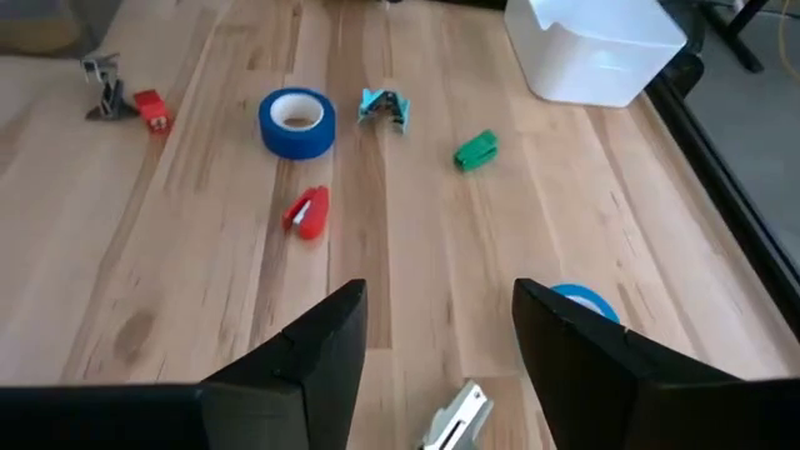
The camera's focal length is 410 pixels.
For grasp planning: is the width of the blue tape roll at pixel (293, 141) more than 10cm? Answer yes or no.
Answer:
No.
Up or down in the image: which way must the blue tape roll move to reach the red stapler?
Answer:
Down.
